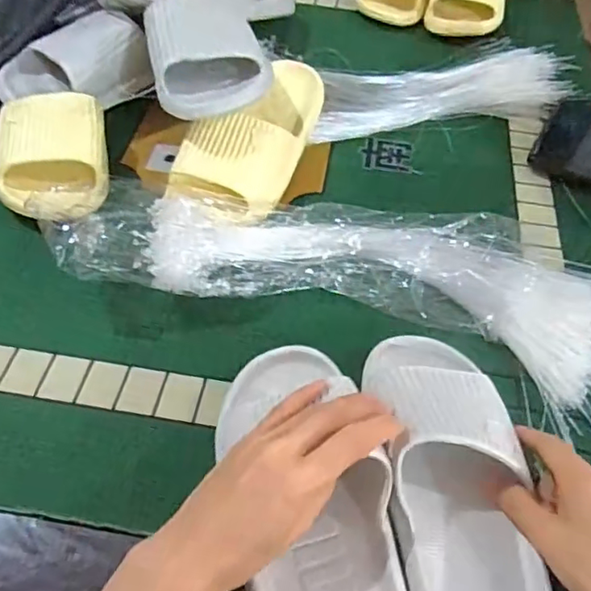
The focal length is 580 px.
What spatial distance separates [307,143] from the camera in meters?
0.641

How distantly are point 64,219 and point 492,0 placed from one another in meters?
0.672

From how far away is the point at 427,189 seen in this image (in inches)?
24.17

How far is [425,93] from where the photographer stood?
707 mm

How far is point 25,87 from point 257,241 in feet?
1.114

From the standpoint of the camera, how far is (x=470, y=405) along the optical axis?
39.1 centimetres

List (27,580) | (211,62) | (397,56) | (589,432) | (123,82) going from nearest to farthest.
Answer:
1. (27,580)
2. (589,432)
3. (211,62)
4. (123,82)
5. (397,56)

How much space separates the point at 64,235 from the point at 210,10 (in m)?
0.307

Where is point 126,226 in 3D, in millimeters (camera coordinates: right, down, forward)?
(-134, -55, 465)

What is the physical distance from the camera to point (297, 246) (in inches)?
20.33

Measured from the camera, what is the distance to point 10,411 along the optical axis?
454mm

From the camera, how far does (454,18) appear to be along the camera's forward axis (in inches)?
32.17

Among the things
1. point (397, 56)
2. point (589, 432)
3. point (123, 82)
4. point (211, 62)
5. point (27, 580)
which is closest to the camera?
point (27, 580)

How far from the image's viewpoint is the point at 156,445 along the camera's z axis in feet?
1.423

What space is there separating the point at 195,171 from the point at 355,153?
0.188 metres

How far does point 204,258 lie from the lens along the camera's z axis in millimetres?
483

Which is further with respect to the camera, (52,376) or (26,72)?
(26,72)

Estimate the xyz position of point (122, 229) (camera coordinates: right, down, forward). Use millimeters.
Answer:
(-136, -52, 463)

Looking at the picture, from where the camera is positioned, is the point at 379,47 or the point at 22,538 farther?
the point at 379,47

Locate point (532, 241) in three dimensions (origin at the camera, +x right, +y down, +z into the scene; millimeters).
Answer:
(237, -54, 575)

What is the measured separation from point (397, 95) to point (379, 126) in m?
0.058

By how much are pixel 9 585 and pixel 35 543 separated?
27mm

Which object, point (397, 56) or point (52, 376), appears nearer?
point (52, 376)
